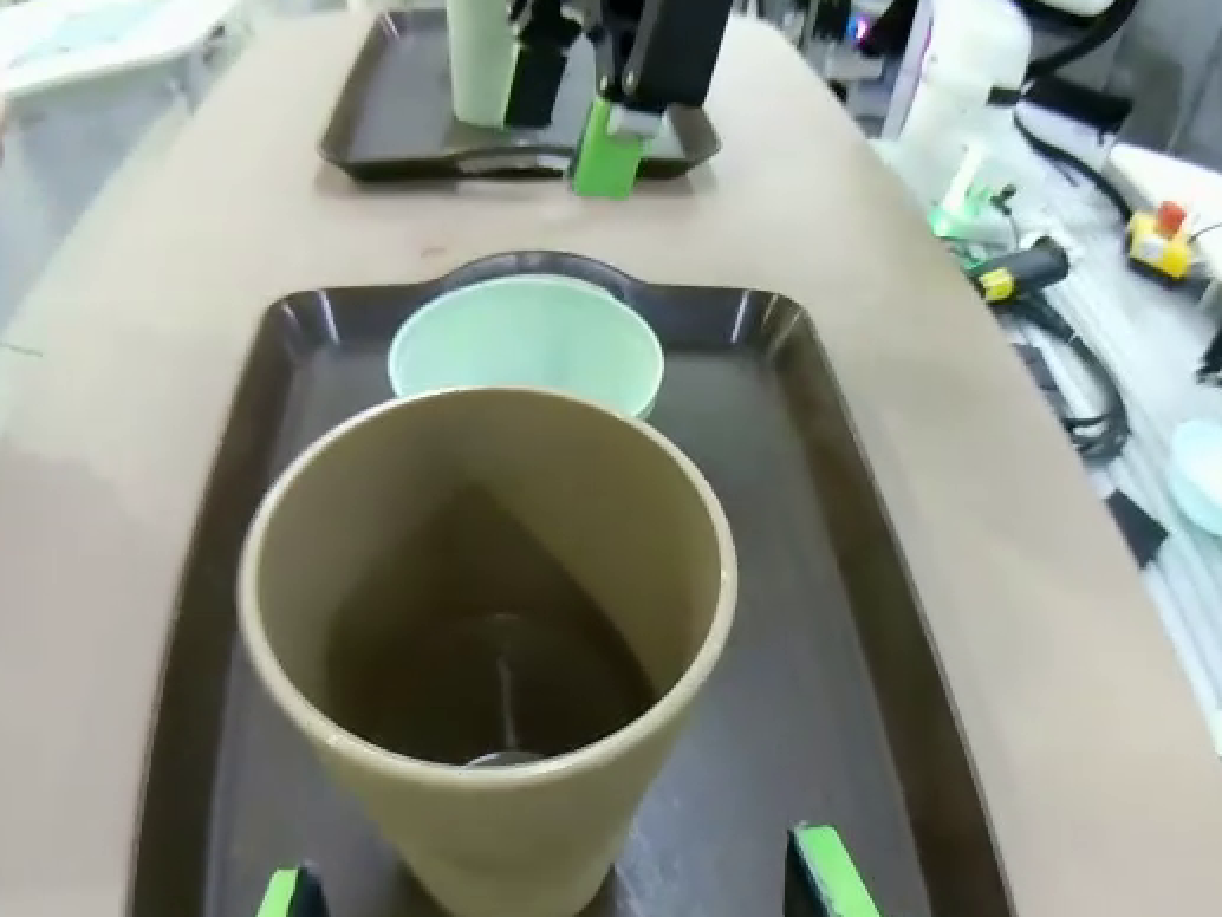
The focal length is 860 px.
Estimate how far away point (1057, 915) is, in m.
0.28
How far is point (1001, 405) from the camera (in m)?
0.46
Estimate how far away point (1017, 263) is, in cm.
75.5
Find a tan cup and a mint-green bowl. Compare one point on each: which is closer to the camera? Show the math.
Tan cup: at (483, 573), depth ≈ 23.4 cm
Mint-green bowl: at (549, 332), depth ≈ 38.6 cm
Compare the depths: 23.4 < 38.6
Closer to the camera: tan cup
